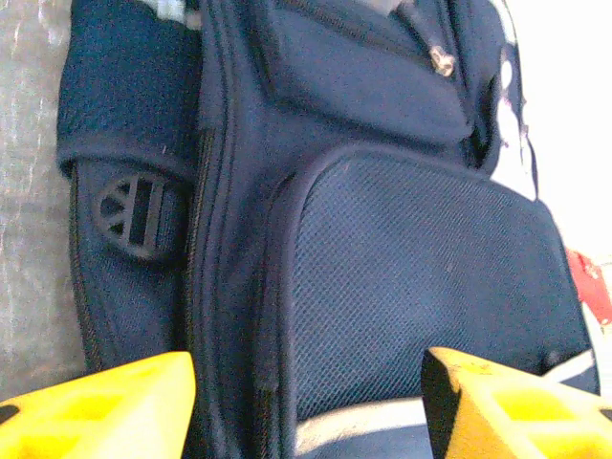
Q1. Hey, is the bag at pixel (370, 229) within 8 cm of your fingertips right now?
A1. yes

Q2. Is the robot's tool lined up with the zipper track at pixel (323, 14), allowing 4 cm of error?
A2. no

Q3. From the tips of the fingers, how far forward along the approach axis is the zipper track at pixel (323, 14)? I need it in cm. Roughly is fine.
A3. 11 cm

